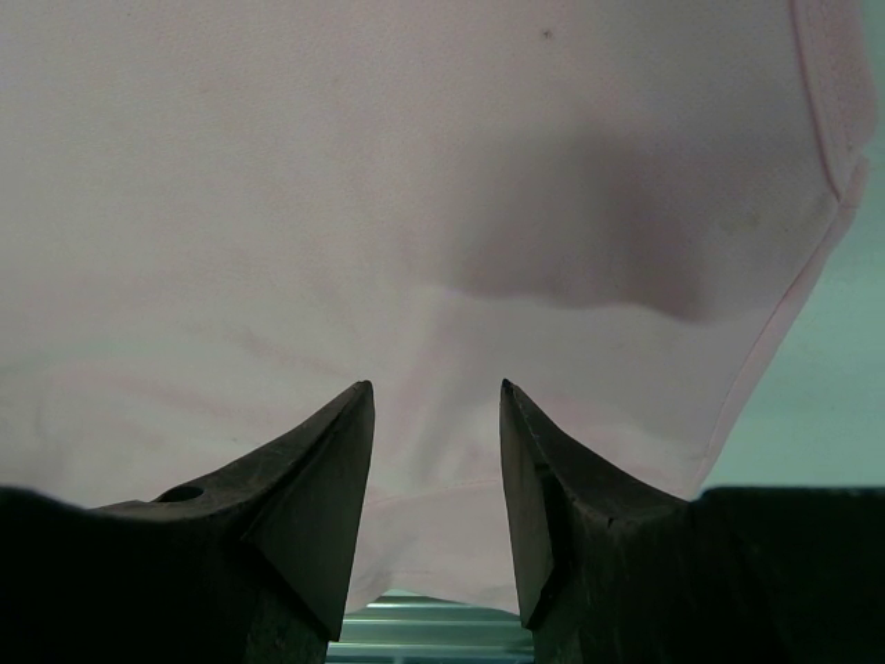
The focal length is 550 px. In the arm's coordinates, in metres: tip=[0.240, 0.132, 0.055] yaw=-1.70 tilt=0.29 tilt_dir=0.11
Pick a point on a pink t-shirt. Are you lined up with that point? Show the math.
Pink t-shirt: at (271, 204)
Going straight down, the gripper lands at: (449, 307)
Offset right in the picture: about -0.055 m
Offset up in the picture: about 0.037 m
Picture right, in the arm's axes = (cos(yaw), sin(yaw)) = (cos(-1.70), sin(-1.70)) = (-0.129, -0.992)
Picture up, in the arm's axes = (-sin(yaw), cos(yaw)) = (0.992, -0.129)
Move = offset right * picture right + offset up * picture up = -0.055 * (-0.129, -0.992) + 0.037 * (0.992, -0.129) = (0.044, 0.050) m
New position = tip + move = (0.240, 0.132) + (0.044, 0.050) = (0.284, 0.182) m
Distance to move = sqrt(0.044^2 + 0.050^2) = 0.067 m
Lined up (within 0.02 m)? 0.067 >= 0.02, so no
